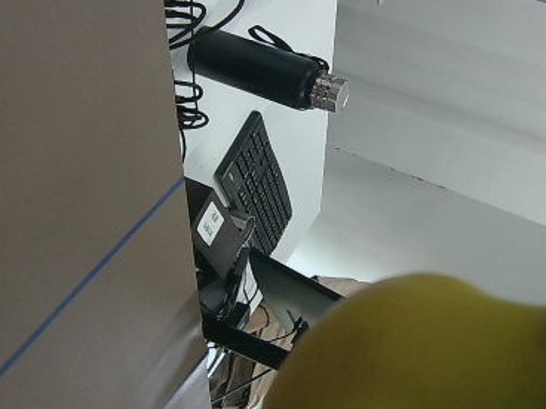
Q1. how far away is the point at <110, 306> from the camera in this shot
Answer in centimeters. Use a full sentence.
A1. The camera is separated from the point at <110, 306> by 81.7cm.

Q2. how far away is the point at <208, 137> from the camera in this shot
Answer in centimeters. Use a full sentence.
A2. The camera is separated from the point at <208, 137> by 111.1cm.

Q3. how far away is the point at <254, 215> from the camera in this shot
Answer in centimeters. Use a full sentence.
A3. The camera is separated from the point at <254, 215> by 139.5cm.

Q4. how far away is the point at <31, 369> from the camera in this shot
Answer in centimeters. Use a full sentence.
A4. The camera is separated from the point at <31, 369> by 72.5cm.

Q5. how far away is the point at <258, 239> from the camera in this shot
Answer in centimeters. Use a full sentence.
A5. The camera is separated from the point at <258, 239> by 148.9cm.

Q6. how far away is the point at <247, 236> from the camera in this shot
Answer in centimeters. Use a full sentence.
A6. The camera is separated from the point at <247, 236> by 129.2cm.

